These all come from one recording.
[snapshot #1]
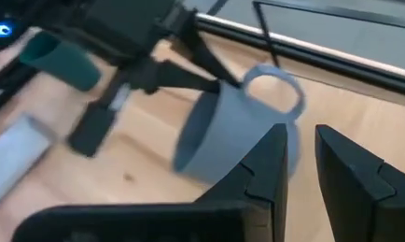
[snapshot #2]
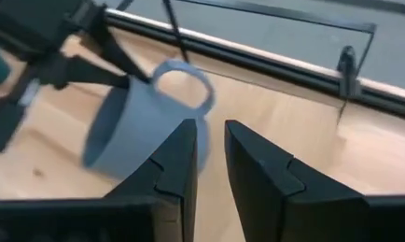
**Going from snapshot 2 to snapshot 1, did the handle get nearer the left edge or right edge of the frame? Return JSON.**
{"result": "right edge"}

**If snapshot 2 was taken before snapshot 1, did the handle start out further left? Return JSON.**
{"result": "yes"}

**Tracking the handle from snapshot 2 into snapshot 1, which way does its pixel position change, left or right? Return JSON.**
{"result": "right"}

